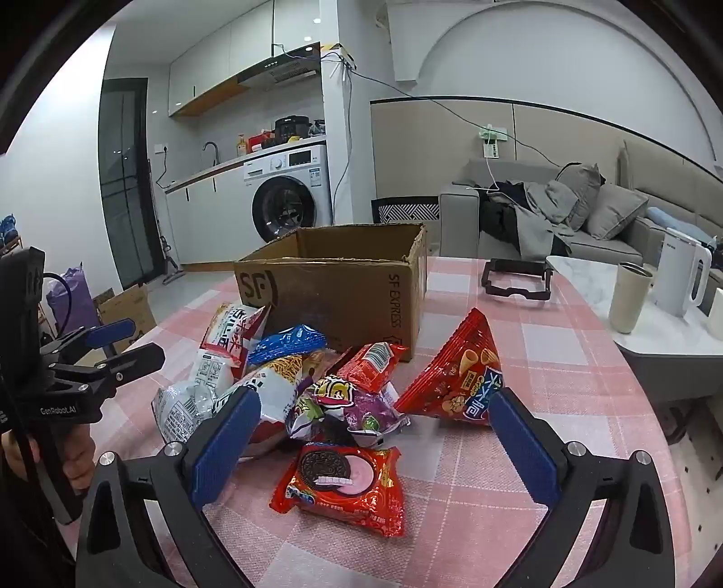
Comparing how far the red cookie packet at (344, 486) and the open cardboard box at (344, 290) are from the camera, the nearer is the red cookie packet.
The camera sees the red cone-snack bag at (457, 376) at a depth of 18 cm.
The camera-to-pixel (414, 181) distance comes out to 205 cm.
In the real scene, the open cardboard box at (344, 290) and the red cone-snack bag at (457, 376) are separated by 13 cm, point to point.
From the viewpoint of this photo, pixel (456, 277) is 47 cm away.
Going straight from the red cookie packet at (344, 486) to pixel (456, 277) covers 41 cm.
